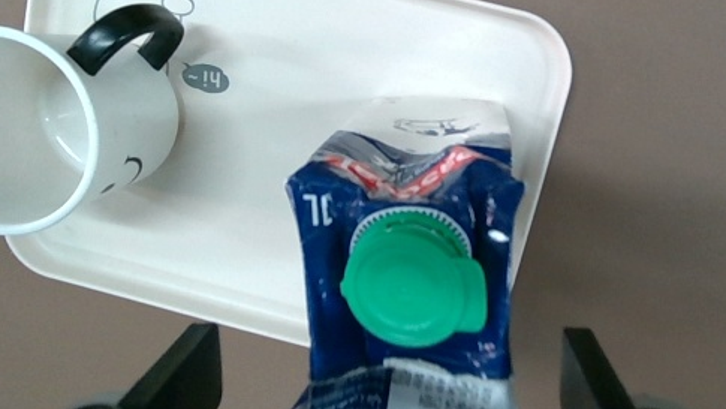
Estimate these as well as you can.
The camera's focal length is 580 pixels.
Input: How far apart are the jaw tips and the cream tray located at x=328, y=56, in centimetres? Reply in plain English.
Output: The cream tray located at x=328, y=56 is located 19.9 centimetres from the end effector's fingertips.
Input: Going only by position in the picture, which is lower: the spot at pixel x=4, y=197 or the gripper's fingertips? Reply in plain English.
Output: In the picture, the gripper's fingertips appear lower than the spot at pixel x=4, y=197.
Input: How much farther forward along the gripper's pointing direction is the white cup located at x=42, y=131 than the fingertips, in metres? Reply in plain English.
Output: The approach depth from the fingertips to the white cup located at x=42, y=131 is about 0.169 metres.
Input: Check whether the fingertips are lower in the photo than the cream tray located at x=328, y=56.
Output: Yep.
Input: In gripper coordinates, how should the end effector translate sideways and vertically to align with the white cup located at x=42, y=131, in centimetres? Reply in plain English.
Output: Aligning the claw with the white cup located at x=42, y=131 in the end effector's frame takes 21.0 centimetres to the left and 4.1 centimetres up.
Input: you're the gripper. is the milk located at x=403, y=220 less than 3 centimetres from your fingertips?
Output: Nope
